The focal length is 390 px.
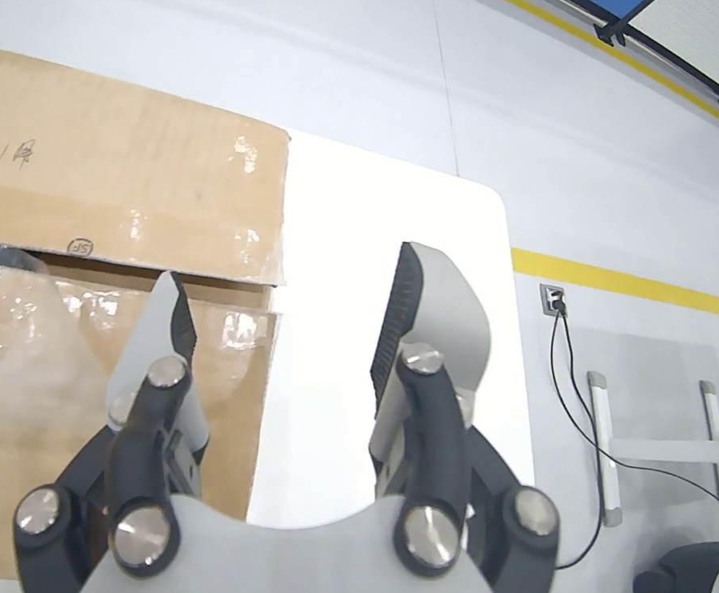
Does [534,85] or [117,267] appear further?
[534,85]

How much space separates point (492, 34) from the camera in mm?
1851

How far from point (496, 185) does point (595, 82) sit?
1.257 metres

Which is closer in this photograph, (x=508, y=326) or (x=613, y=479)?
(x=508, y=326)

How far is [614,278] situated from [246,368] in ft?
6.013

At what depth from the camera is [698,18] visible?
2.367 m

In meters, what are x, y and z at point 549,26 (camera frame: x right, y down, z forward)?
(1.058, -1.461, 2.133)

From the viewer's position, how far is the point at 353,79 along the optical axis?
1.350m

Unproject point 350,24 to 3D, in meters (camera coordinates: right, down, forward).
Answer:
(-0.032, -1.041, 1.439)

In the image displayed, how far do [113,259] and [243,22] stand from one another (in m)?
1.425

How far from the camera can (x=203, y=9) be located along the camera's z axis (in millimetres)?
1156

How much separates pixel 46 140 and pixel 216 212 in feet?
0.292

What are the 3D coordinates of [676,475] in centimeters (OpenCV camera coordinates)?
(112.3, 64.2, 153.2)

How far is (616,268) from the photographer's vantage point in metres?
1.691

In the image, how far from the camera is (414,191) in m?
0.497

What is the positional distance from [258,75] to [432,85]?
72.8 cm

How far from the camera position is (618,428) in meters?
1.423

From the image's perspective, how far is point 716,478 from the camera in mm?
1624

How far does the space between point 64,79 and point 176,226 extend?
0.359ft

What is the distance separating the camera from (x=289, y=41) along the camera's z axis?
1.277 m

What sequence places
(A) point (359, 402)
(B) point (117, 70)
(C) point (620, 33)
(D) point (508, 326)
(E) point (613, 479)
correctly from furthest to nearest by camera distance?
(C) point (620, 33)
(E) point (613, 479)
(B) point (117, 70)
(D) point (508, 326)
(A) point (359, 402)

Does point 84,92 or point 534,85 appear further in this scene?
point 534,85

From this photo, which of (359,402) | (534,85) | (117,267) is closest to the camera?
(117,267)
